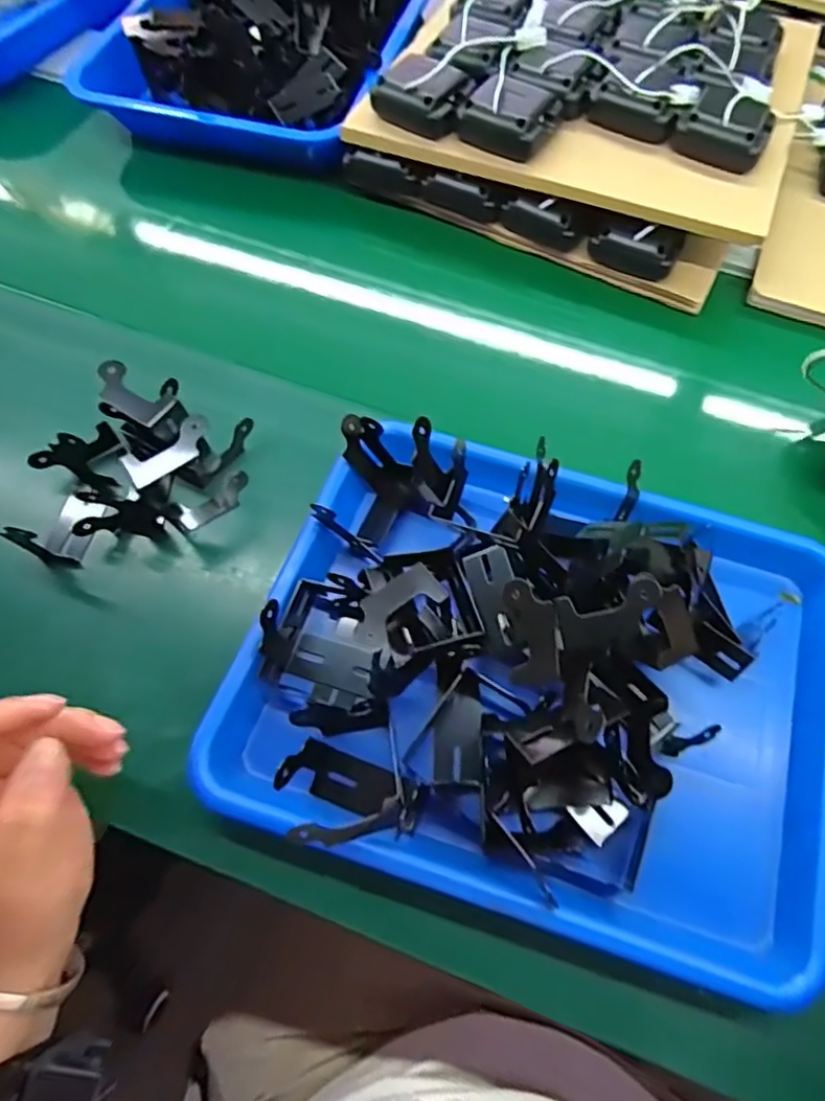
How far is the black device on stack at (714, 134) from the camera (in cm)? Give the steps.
Endpoints: (678, 117), (759, 158)
Physical size ≈ 7.3 cm
Apparent size = √((759 - 678)² + (158 - 117)²) = 91 px
Focal length ≈ 620 px
Distance = focal length × physical size / apparent size = 620 × 7.3 / 91 = 49.7 cm
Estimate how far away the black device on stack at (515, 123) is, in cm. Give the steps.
Endpoints: (469, 99), (549, 135)
Physical size ≈ 7.1 cm
Apparent size = √((549 - 469)² + (135 - 99)²) = 88 px
Distance = focal length × physical size / apparent size = 620 × 7.1 / 88 = 50.0 cm
